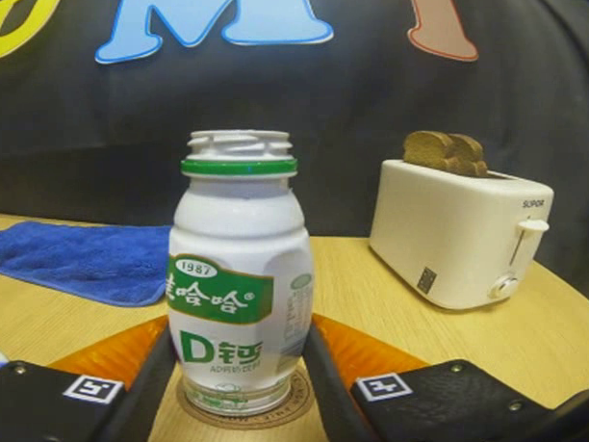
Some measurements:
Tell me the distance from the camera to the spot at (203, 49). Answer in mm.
323

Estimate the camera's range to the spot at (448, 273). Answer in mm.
243

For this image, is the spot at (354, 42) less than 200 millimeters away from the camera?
No.

